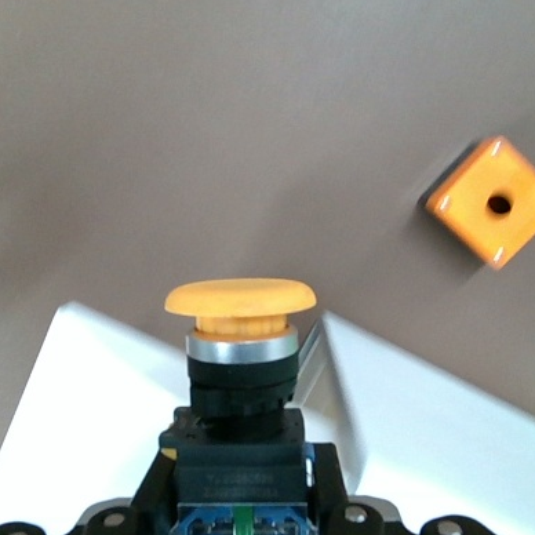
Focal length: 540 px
Taking its longest dimension, the yellow button measures about 3.7 cm.
